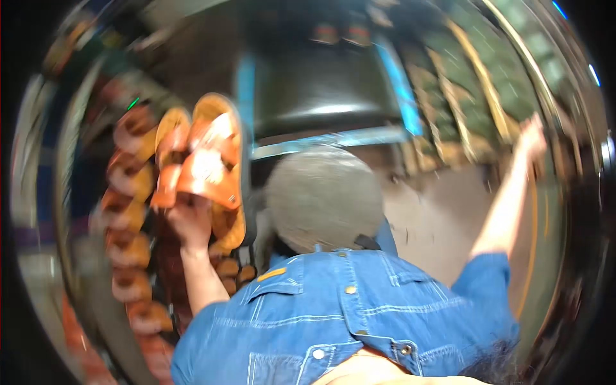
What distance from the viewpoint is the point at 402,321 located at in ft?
0.575

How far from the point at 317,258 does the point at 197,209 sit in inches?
8.60

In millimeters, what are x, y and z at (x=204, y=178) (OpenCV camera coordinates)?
(-149, -14, 243)

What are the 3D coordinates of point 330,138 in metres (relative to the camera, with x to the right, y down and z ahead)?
(0.059, -0.165, 0.643)

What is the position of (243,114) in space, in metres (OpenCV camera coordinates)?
(-0.234, -0.248, 0.600)

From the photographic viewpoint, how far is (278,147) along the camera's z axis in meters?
0.642

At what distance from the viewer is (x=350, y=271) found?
11.13 inches

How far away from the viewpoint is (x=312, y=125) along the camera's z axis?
0.631 metres

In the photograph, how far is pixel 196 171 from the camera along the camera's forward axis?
0.242m

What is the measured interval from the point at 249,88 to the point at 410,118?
57.1 centimetres

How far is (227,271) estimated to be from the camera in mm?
844

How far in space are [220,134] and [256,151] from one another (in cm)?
36.9

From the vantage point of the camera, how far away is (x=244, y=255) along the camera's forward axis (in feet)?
4.151

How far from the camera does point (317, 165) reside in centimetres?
60.4

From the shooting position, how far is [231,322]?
20.4 cm

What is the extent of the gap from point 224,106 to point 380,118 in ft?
1.696

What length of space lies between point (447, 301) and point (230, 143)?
397mm

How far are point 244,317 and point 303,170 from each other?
1.514ft
